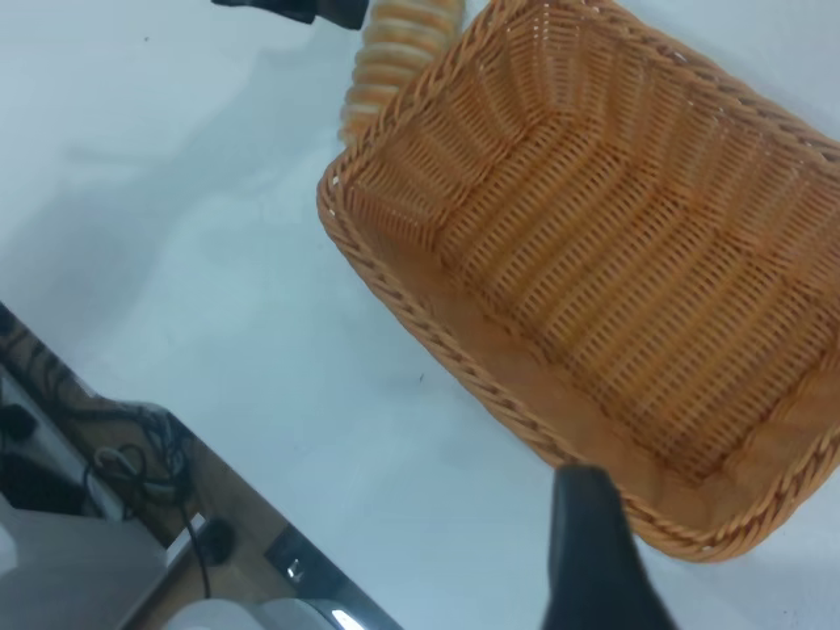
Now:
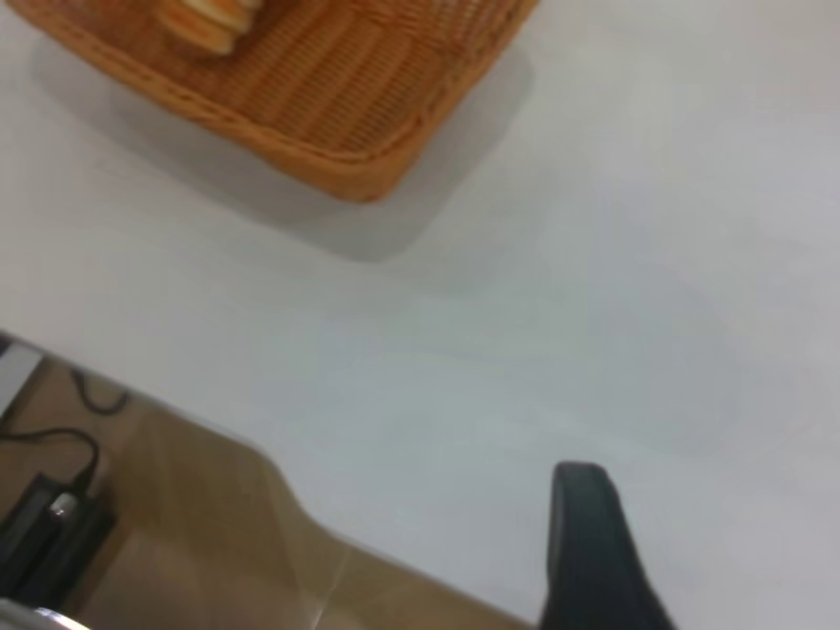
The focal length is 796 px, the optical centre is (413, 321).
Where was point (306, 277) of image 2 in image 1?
hidden
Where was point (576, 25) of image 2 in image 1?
out of view
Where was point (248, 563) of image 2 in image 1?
hidden
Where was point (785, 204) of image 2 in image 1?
out of view
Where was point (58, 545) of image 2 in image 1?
hidden
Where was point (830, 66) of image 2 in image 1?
out of view
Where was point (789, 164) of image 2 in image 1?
out of view
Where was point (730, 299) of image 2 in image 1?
out of view
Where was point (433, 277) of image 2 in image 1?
[765, 604]
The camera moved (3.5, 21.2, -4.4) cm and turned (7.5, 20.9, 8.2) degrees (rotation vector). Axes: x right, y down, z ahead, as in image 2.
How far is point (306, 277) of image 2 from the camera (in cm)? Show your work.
Same point in image 1: hidden, so can't triangulate
Depth ≈ 47.8 cm
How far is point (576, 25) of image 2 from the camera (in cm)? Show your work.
Same point in image 1: out of view, so can't triangulate
Depth ≈ 55.6 cm
